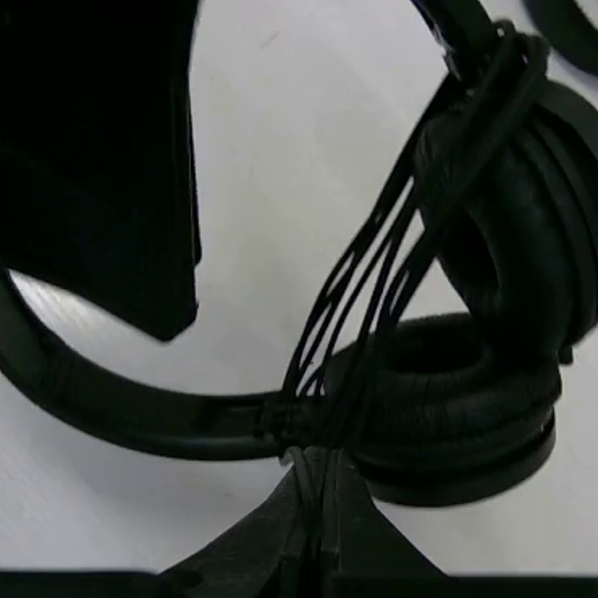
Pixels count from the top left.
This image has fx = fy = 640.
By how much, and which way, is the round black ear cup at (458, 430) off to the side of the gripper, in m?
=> 0.034 m to the right, roughly.
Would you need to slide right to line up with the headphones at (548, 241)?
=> yes
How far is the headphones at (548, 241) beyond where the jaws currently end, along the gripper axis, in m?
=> 0.043 m forward.
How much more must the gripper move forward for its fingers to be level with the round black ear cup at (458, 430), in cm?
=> 1.6 cm.
